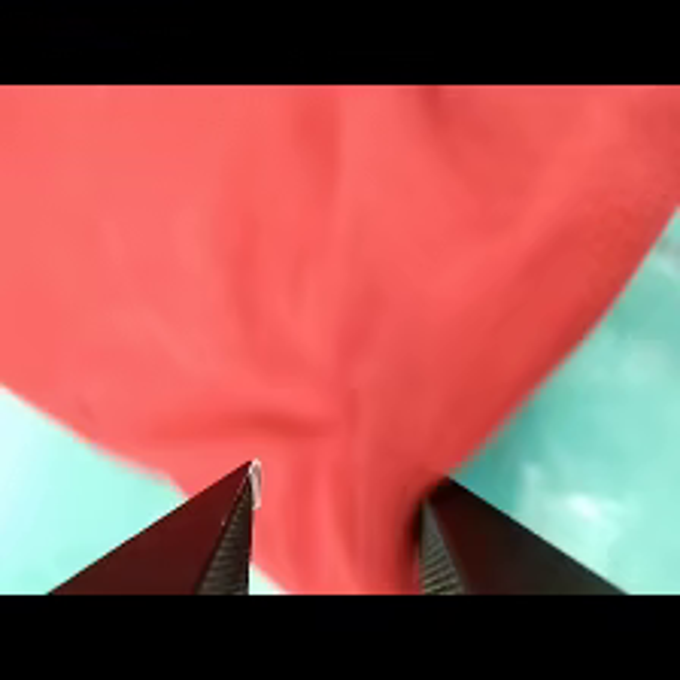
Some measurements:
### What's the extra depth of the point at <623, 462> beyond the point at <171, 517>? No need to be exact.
12 centimetres

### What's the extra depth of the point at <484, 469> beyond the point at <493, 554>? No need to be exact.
15 centimetres

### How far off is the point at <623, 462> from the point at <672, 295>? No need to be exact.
6 centimetres

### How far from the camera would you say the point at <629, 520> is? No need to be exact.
25 centimetres

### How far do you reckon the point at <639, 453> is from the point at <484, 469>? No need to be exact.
5 centimetres

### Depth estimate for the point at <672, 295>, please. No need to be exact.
24 centimetres

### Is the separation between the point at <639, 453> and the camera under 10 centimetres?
no

